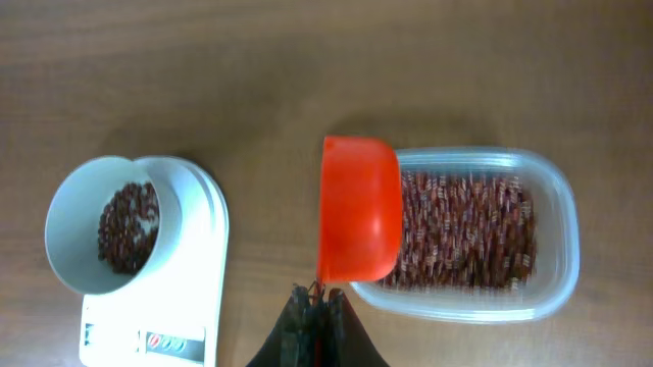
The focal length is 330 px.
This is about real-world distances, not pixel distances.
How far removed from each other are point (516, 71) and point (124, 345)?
47.8cm

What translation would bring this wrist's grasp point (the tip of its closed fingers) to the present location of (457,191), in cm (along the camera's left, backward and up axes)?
(-10.9, -17.5, 2.8)

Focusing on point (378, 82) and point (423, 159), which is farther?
point (378, 82)

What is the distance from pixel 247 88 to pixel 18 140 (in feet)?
1.08

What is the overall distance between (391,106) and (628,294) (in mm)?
257

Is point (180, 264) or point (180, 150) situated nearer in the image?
point (180, 264)

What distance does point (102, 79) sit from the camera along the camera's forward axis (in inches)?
16.76

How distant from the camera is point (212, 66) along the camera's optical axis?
393 mm

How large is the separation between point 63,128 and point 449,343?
1.682 ft

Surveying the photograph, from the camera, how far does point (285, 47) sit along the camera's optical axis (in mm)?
378

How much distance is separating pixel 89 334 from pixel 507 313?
1.301ft

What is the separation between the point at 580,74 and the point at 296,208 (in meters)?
0.30

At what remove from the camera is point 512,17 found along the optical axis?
1.083 feet

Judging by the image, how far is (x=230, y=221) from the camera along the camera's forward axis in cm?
35.3

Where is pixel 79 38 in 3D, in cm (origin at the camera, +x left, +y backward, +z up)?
(33.3, -44.7, 19.8)

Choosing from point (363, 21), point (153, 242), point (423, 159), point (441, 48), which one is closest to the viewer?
point (423, 159)

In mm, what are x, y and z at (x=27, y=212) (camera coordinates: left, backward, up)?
(373, -413, -37)

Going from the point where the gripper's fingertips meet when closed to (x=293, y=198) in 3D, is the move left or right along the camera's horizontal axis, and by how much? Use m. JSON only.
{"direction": "left", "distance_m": 0.031}

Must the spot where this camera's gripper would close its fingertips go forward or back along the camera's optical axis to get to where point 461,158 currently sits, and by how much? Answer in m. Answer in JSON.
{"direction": "forward", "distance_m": 0.150}

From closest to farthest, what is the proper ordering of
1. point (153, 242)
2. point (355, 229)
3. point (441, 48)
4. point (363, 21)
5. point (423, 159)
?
point (355, 229)
point (423, 159)
point (153, 242)
point (441, 48)
point (363, 21)

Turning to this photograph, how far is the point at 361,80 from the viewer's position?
35.2cm

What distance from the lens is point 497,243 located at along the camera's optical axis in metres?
0.26

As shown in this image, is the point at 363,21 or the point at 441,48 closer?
the point at 441,48

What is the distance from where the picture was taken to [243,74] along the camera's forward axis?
0.38 m

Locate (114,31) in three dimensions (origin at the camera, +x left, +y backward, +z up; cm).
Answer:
(27.7, -43.6, 20.2)

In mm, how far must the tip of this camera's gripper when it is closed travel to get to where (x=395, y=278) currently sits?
181

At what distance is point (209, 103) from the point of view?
1.263 ft
